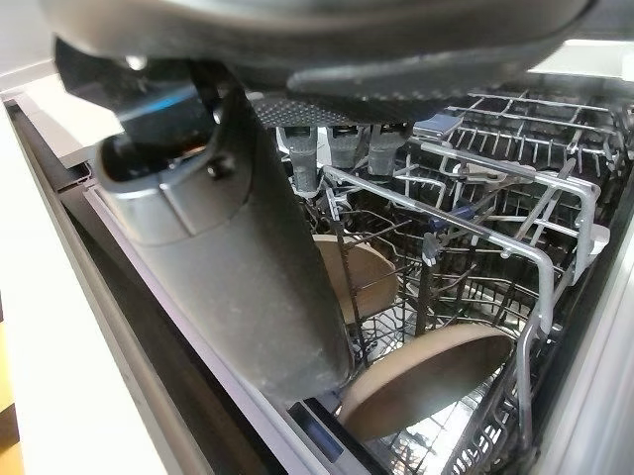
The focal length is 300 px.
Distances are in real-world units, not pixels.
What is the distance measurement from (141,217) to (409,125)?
0.107 m

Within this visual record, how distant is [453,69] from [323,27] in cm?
2.4

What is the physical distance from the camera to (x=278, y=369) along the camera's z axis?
0.076 metres

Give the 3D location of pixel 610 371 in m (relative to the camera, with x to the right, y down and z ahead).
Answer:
(0.148, 0.062, 0.149)

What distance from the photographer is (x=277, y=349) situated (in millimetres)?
71

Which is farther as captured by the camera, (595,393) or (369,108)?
(595,393)

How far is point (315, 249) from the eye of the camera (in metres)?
0.072

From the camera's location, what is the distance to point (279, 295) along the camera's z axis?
6.2cm

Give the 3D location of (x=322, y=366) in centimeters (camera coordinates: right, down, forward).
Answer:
(0.2, 3.2, 8.1)

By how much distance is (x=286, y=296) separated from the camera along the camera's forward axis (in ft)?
0.207

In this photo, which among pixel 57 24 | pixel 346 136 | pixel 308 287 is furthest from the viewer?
pixel 346 136

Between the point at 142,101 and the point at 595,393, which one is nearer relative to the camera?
the point at 142,101

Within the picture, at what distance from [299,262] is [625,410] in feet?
0.589

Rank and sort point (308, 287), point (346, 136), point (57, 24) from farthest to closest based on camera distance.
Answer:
point (346, 136)
point (308, 287)
point (57, 24)

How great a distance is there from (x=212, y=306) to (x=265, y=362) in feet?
0.072

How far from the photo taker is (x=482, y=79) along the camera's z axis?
0.175 feet

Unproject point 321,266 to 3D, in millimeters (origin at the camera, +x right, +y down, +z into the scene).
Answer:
(1, 5, 74)

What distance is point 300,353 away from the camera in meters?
0.074

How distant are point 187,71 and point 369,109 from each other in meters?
0.041

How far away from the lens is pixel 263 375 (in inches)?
3.00

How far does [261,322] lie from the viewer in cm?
6.5
